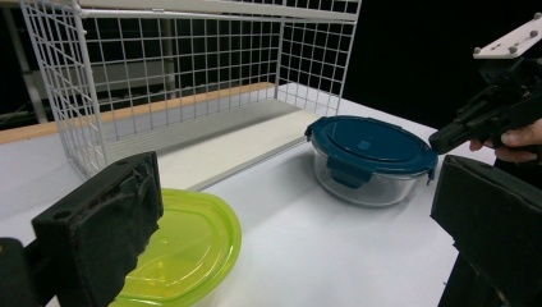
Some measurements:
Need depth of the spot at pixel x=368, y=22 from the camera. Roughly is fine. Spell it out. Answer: one hundred sixteen centimetres
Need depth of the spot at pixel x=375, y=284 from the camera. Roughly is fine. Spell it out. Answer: twenty-four centimetres
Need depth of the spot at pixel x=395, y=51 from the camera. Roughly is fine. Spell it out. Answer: one hundred nine centimetres
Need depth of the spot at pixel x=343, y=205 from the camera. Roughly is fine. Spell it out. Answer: thirty-three centimetres
